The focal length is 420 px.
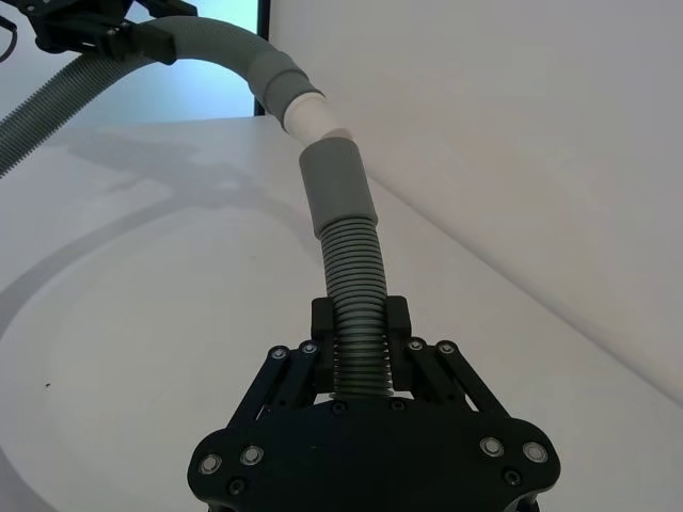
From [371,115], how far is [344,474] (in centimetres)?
49.9

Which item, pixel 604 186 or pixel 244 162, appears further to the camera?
pixel 244 162

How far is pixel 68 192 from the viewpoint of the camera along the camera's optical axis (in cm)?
47.6

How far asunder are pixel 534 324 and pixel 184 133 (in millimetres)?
535

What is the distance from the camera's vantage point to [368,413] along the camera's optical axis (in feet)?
0.374

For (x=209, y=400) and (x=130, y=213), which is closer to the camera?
(x=209, y=400)

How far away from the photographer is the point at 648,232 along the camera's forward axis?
0.983ft

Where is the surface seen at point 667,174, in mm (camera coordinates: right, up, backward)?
(218, 55, -280)

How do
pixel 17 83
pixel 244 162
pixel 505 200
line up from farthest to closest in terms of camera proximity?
pixel 17 83
pixel 244 162
pixel 505 200

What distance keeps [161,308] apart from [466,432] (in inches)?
11.92

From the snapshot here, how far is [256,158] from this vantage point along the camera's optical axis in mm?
586

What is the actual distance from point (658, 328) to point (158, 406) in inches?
14.36

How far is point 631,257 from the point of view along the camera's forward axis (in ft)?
1.033

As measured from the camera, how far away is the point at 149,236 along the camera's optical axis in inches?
16.77

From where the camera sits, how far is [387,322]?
0.154 metres

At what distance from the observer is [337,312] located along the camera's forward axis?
0.517ft

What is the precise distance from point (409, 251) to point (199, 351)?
0.230m

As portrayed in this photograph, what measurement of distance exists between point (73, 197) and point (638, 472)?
0.573 m

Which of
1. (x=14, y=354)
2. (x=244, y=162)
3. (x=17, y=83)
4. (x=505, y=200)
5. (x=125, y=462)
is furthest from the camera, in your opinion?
(x=17, y=83)

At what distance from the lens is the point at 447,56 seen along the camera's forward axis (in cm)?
40.9

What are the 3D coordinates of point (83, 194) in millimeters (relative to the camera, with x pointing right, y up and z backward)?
(-297, 70, -475)

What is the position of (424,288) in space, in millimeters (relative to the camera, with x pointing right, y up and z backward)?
(76, -31, -396)

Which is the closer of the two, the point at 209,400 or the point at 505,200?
the point at 209,400
